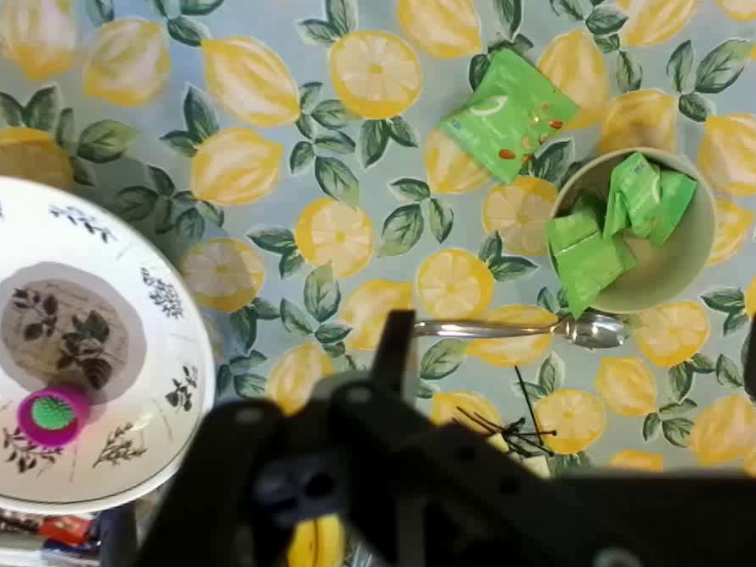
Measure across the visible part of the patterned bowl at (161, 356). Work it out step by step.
Real size ≈ 30.5 cm
Edges: (70, 195), (70, 513)
Size in the image = 513 - 195 = 318 px
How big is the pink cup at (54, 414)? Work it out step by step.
Real size ≈ 5.8 cm
Edges: (33, 393), (77, 436)
Size in the image = sqrt((77 - 33)^2 + (436 - 393)^2) = 62 px
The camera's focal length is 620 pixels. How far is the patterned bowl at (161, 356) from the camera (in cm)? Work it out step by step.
Distance from the camera = focal length * real size / size in the image = 620 * 30.5 / 318 = 59.5 cm
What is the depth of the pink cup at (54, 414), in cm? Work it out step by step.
Distance from the camera = focal length * real size / size in the image = 620 * 5.8 / 62 = 58.0 cm
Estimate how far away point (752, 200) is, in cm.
58.1
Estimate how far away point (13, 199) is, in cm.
54.1
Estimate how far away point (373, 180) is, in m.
0.570
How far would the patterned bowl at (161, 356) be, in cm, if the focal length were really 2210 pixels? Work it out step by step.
Distance from the camera = focal length * real size / size in the image = 2210 * 30.5 / 318 = 212.0 cm
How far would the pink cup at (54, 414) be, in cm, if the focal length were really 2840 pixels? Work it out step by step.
Distance from the camera = focal length * real size / size in the image = 2840 * 5.8 / 62 = 265.7 cm
